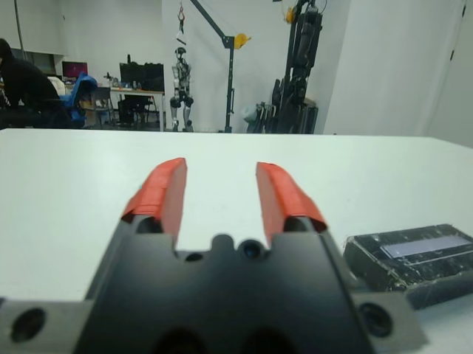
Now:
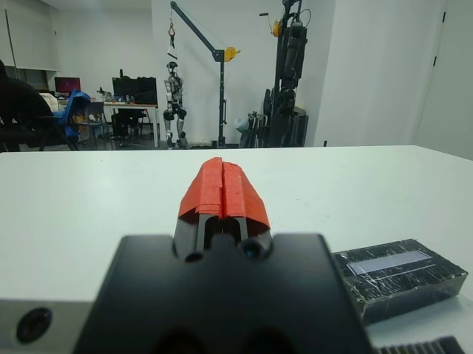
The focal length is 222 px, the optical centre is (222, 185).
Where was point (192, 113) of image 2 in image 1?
[199, 101]
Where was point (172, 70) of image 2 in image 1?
[180, 56]
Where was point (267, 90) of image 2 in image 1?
[277, 80]
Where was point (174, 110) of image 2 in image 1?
[180, 97]
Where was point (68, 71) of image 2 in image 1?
[75, 55]
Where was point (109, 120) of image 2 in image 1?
[116, 107]
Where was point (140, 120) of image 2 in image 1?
[147, 107]
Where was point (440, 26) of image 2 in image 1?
[459, 21]
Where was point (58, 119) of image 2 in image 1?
[64, 102]
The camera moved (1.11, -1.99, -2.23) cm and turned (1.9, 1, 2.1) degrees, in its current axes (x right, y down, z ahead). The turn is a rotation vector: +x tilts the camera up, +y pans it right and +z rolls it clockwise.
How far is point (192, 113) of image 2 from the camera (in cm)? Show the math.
Match in image 1: (199, 101)
Lens distortion: small
Corrected for the turn = (199, 101) rotated by (-1.9, -1, -2.1) degrees = (192, 110)
Disparity in y = 110 - 113 = -3 px, too small to triangulate
Depth by eye ≈ 271.7 cm
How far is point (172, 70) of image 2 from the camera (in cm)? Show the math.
Match in image 1: (180, 56)
Lens distortion: small
Corrected for the turn = (180, 56) rotated by (-1.9, -1, -2.1) degrees = (172, 67)
Disparity in y = 67 - 70 = -3 px, too small to triangulate
Depth by eye ≈ 242.5 cm
